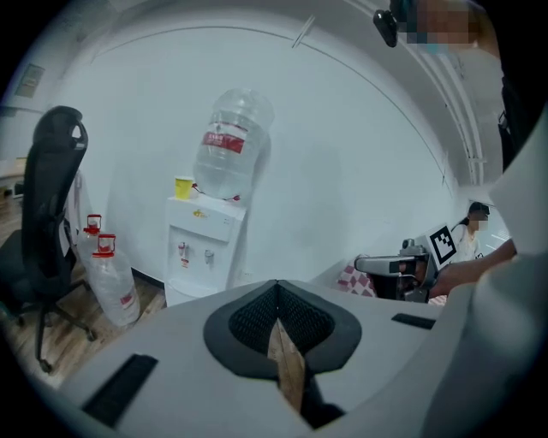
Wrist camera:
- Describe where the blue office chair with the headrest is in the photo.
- The office chair with the headrest is black, not blue, and it is on the left side.
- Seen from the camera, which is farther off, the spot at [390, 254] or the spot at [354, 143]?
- That's the spot at [390, 254].
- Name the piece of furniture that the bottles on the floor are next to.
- A black office chair
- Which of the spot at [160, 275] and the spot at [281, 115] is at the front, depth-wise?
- The spot at [281, 115], I think.
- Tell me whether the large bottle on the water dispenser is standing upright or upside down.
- The large bottle is mounted upside down on the dispenser.
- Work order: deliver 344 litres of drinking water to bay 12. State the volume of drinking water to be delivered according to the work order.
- The work order calls for 344 litres of drinking water.
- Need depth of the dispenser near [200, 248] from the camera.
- It's about 19.1 in away.
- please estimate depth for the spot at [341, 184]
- 30.7 in.
